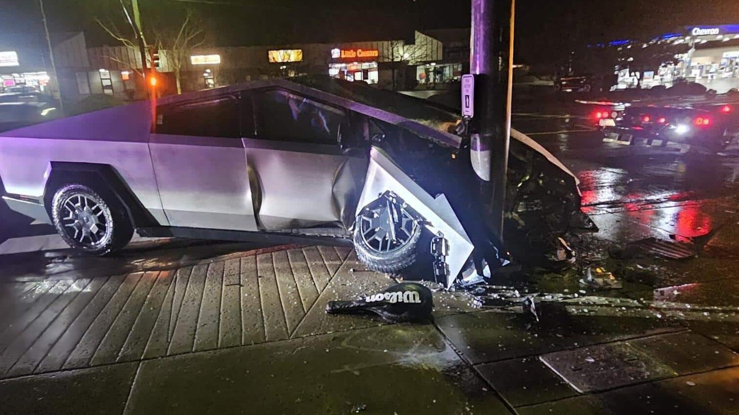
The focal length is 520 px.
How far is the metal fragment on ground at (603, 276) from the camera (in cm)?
443.0
